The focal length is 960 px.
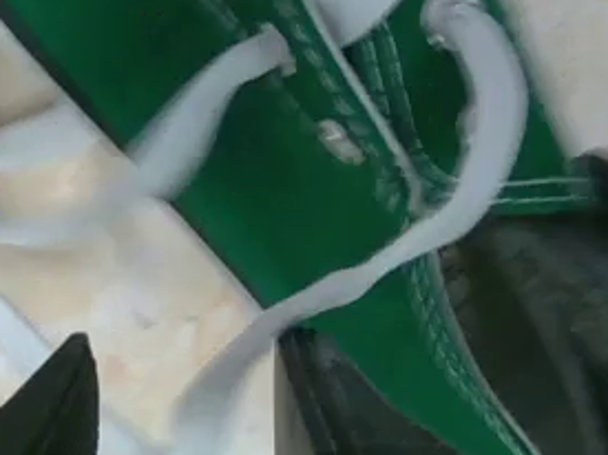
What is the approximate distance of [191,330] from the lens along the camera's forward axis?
0.752ft

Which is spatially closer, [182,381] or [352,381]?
[352,381]

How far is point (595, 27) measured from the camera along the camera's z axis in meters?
0.226

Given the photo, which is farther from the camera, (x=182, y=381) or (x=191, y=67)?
(x=182, y=381)

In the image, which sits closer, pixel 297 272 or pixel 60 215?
pixel 297 272

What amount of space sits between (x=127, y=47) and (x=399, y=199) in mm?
49

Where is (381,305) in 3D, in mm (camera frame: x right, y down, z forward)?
(13, 14, 168)

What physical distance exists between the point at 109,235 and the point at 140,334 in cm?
2.8

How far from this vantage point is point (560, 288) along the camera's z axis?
0.484ft

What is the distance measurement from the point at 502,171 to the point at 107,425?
0.245ft

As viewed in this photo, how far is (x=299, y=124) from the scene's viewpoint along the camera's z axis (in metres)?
0.150

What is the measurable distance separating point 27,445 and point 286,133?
72mm

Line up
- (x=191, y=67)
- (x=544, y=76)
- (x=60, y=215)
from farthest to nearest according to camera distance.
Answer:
1. (x=544, y=76)
2. (x=60, y=215)
3. (x=191, y=67)

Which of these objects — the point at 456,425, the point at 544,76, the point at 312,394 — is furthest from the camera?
the point at 544,76

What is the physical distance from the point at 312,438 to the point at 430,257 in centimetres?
6.3

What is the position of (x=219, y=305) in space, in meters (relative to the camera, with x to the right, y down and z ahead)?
(-0.021, 0.019, 0.228)

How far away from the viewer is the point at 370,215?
158 mm

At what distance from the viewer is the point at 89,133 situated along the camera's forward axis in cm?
19.8

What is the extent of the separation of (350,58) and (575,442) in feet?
0.230

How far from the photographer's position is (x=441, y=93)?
145 mm

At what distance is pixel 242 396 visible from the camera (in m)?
0.244

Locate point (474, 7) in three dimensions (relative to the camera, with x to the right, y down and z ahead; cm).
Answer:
(2.4, -3.1, 14.0)

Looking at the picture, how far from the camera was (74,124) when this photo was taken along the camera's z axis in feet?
0.644
